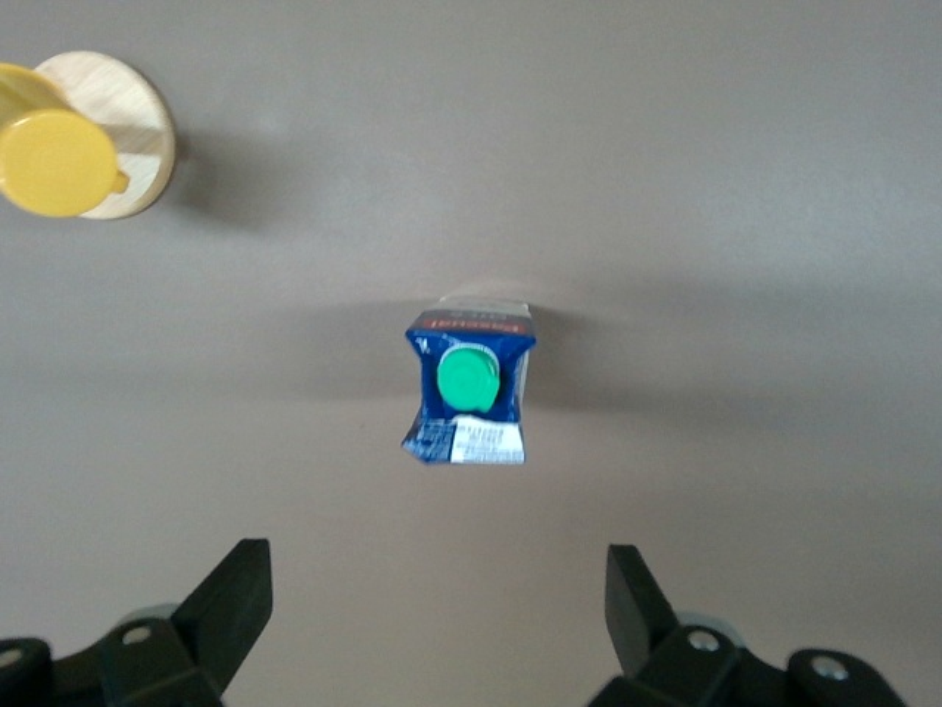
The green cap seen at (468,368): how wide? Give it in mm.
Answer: 31 millimeters
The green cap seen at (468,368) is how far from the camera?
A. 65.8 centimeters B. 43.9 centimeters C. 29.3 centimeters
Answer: C. 29.3 centimeters
